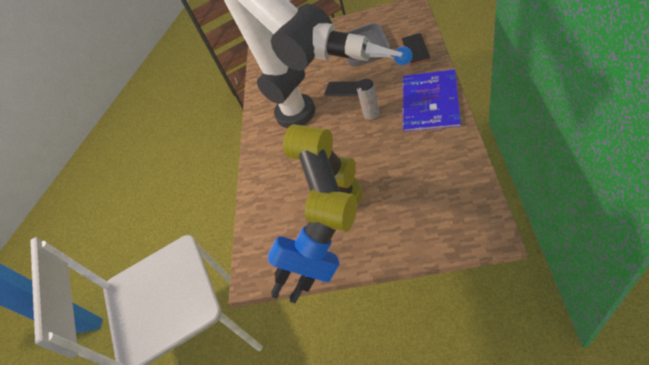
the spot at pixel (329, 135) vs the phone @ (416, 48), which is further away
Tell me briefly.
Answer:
The phone @ (416, 48) is deeper.
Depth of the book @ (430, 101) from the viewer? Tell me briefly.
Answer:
I'd estimate 139 cm.
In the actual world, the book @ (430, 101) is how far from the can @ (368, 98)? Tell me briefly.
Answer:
Looks like 21 cm.
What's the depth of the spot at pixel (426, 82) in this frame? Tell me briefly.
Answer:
That's 145 cm.
